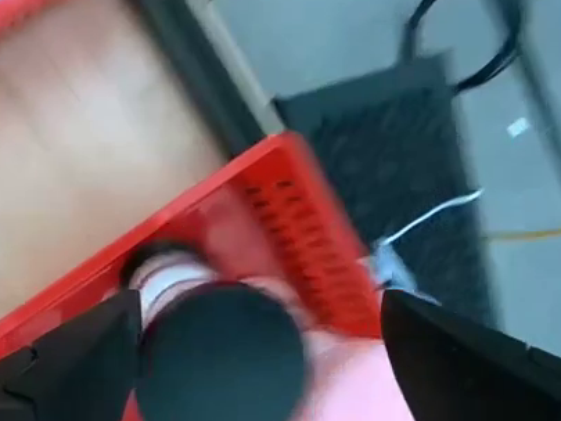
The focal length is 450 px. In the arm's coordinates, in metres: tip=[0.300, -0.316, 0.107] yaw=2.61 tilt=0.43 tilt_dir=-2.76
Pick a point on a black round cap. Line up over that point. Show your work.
Black round cap: at (222, 382)
Spot straight below the gripper: (252, 301)
Error right in the picture ≈ -0.008 m
Error up in the picture ≈ -0.020 m
Picture right, in the arm's axes = (cos(yaw), sin(yaw)) = (cos(2.61), sin(2.61)) = (-0.862, 0.507)
Picture up, in the arm's axes = (-sin(yaw), cos(yaw)) = (-0.507, -0.862)
Move = error right · picture right + error up · picture up = -0.008 · (-0.862, 0.507) + (-0.020) · (-0.507, -0.862) = (0.017, 0.013) m
Goal = tip + move = (0.300, -0.316) + (0.017, 0.013) = (0.317, -0.303) m
Length of the move = √(0.017² + 0.013²) = 0.021 m
Lined up before moving (within 0.02 m)? 0.021 ≥ 0.02, so no
